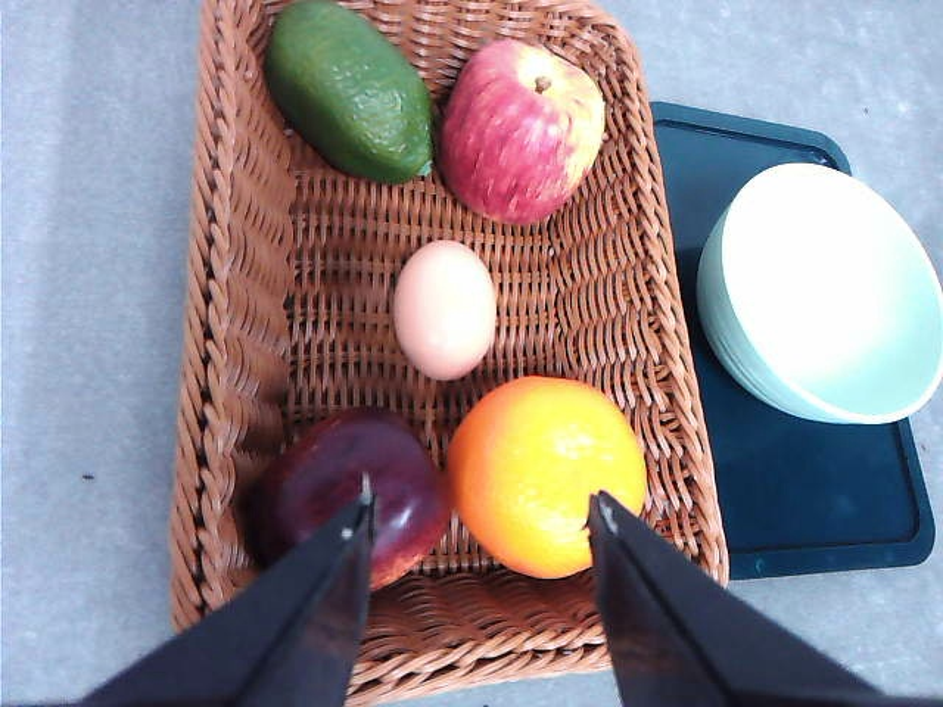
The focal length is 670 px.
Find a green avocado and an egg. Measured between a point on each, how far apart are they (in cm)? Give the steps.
Green avocado: at (342, 84), depth ≈ 27.1 cm
Egg: at (444, 298), depth ≈ 27.0 cm
Offset in the image plane ≈ 9.5 cm
Depth offset = 27.1 - 27.0 = 0.1 cm
Straight-line distance = √(offset in the image plane² + depth offset²) = √(9.5² + 0.1²) = 9.5 cm
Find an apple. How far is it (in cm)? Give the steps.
Location: (525, 114)
Edges: (479, 212), (556, 58)
Size in the image = √((556 - 479)² + (212 - 58)²) = 172 px
True size ≈ 7.4 cm
Depth = focal length × true size / size in the image = 670 × 7.4 / 172 = 28.8 cm
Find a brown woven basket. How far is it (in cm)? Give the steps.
Location: (299, 246)
Edges: (186, 314), (675, 273)
Size in the image = √((675 - 186)² + (314 - 273)²) = 491 px
True size ≈ 19.9 cm
Depth = focal length × true size / size in the image = 670 × 19.9 / 491 = 27.2 cm
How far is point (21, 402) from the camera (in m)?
0.255
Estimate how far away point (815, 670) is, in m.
0.073
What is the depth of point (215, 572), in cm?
20.2
